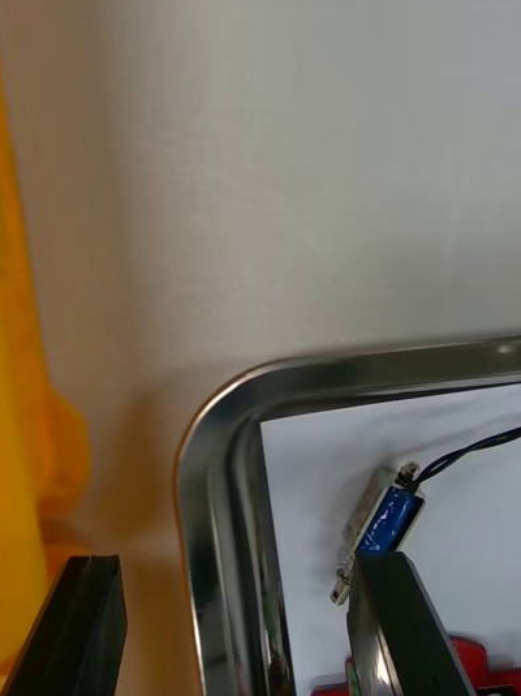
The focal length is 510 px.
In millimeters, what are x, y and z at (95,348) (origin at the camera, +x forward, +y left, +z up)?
(172, 56, 0)

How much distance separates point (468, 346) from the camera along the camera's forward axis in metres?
0.15

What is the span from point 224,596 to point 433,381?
0.09 metres

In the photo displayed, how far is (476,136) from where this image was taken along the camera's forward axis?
0.17 metres

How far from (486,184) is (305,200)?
6.0cm

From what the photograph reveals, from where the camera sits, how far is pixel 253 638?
186 mm

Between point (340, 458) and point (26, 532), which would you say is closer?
point (26, 532)

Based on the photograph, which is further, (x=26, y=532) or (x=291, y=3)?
(x=291, y=3)

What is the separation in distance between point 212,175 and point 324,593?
15.6 cm

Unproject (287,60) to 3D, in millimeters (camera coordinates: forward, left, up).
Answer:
(157, -8, 91)

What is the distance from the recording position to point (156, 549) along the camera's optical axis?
18.9 cm

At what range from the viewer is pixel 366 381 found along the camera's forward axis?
0.15 m

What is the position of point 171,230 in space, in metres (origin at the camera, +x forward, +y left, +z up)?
(0.166, 0.029, 0.039)

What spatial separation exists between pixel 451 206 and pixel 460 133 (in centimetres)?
2.3

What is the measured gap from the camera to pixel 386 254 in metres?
0.17

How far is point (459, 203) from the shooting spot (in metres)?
0.17

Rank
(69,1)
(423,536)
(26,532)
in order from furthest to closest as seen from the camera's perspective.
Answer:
(423,536) → (69,1) → (26,532)

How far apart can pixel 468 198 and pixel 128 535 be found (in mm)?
167

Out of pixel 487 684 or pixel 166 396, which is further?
pixel 487 684

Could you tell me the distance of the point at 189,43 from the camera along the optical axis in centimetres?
15.4

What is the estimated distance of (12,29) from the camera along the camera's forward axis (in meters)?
0.15

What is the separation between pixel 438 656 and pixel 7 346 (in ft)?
0.32

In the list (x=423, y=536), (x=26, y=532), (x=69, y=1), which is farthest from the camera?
(x=423, y=536)
